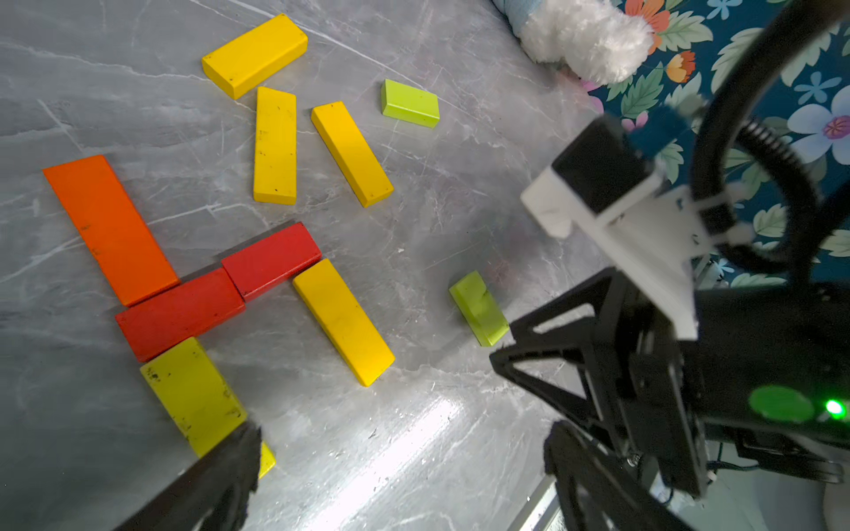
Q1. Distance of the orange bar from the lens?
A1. 17.7 centimetres

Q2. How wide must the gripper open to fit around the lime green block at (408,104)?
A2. 3.5 centimetres

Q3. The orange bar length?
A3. 9.0 centimetres

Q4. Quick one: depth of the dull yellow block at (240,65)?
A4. 24.1 centimetres

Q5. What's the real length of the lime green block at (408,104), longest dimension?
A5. 6.2 centimetres

